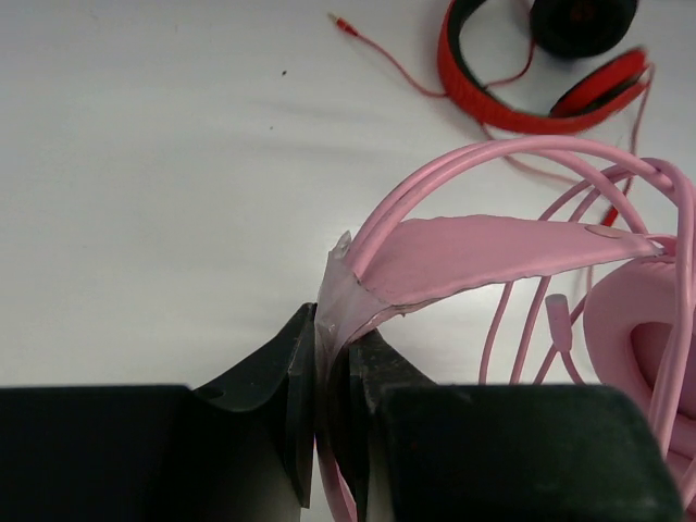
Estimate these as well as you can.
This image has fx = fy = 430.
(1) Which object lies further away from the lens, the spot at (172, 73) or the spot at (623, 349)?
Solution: The spot at (172, 73).
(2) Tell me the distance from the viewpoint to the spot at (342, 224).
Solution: Approx. 38 cm.
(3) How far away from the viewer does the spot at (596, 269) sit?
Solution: Approx. 41 cm.
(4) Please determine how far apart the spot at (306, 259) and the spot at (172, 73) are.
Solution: Approx. 21 cm.
